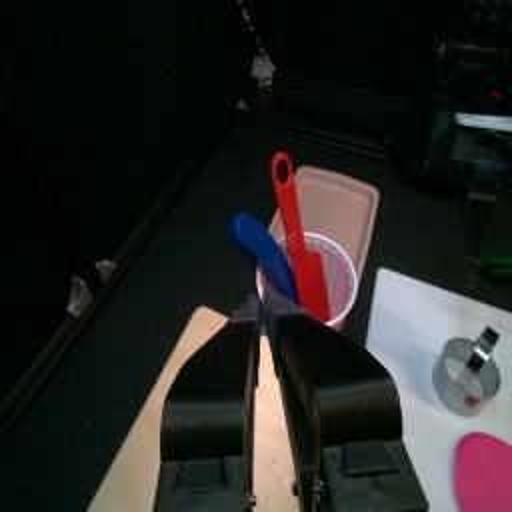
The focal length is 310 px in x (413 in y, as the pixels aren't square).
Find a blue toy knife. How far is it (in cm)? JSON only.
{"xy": [257, 245], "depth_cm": 29.0}
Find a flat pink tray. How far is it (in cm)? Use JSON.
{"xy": [345, 201], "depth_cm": 53.6}
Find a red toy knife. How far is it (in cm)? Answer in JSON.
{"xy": [291, 217], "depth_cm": 31.4}
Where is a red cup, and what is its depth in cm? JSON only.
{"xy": [327, 287], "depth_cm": 35.0}
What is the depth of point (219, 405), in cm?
7.2
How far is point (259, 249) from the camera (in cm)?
29.2
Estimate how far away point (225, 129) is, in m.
0.66
